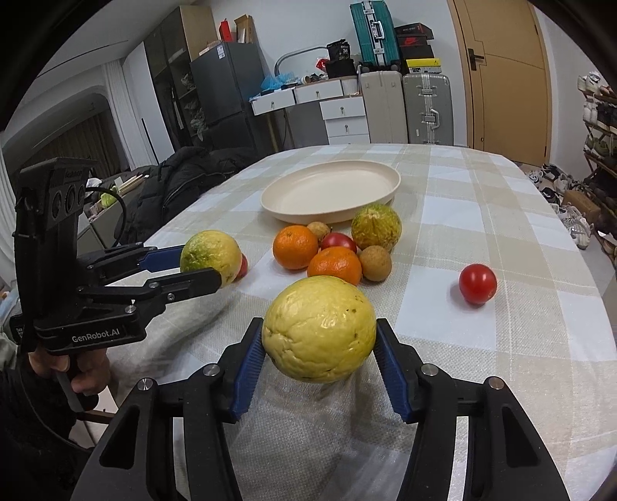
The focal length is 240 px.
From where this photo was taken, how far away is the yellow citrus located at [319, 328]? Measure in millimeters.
93 millimeters
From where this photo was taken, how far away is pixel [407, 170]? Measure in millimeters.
376 millimeters
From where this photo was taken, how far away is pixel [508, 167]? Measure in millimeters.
353 millimeters
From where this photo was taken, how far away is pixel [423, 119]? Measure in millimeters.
1339 millimeters
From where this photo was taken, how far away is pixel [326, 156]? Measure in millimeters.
528 millimeters
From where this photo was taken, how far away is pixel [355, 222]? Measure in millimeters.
202 millimeters
